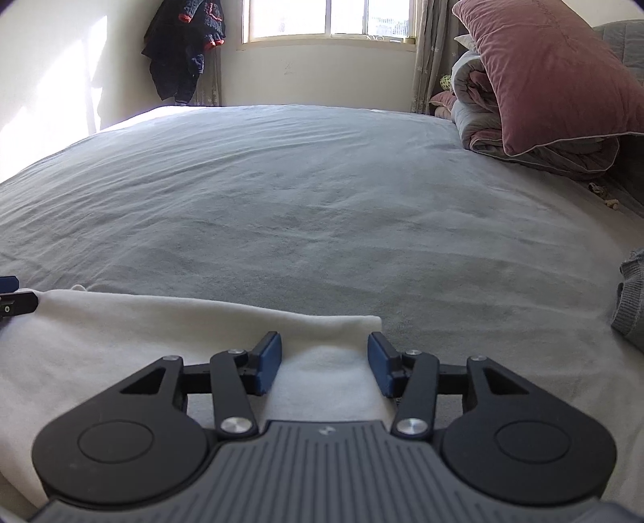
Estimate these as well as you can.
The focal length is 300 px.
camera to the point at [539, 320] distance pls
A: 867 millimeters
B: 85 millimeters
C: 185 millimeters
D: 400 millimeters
C
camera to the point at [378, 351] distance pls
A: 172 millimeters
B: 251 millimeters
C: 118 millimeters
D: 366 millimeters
C
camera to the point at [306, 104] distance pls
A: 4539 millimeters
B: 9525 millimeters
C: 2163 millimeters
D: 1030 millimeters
C
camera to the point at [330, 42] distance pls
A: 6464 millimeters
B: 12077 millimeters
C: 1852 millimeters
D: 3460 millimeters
C
